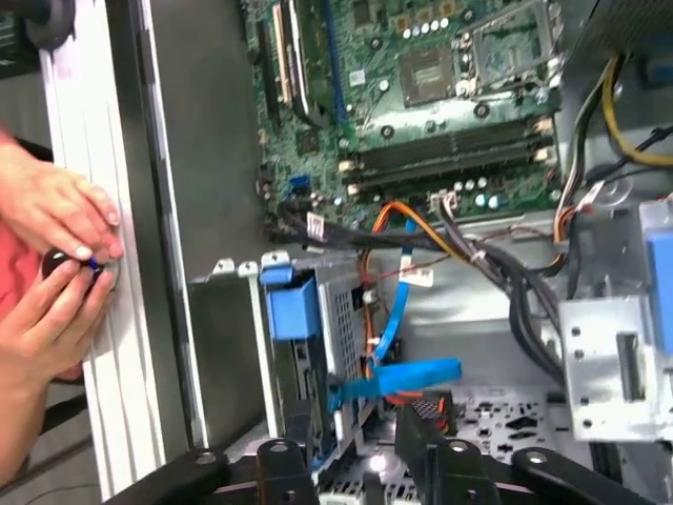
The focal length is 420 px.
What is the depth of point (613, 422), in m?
0.175
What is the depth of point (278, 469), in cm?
9.9
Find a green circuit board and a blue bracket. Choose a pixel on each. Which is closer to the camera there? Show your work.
Green circuit board: pixel (395, 76), depth ≈ 34.4 cm
Blue bracket: pixel (416, 376), depth ≈ 19.5 cm
Depths: 19.5 < 34.4
Closer to the camera: blue bracket
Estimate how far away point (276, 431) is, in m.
0.240
